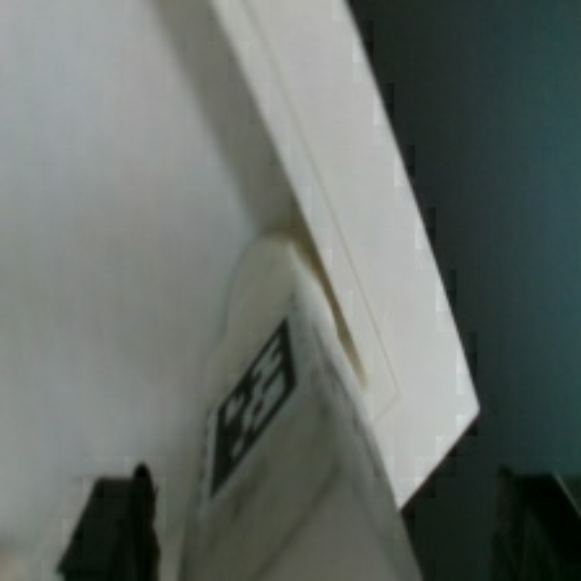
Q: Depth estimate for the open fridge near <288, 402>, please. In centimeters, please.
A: not in frame
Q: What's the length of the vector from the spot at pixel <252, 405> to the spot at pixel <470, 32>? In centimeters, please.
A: 10.9
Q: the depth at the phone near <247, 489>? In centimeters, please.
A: not found
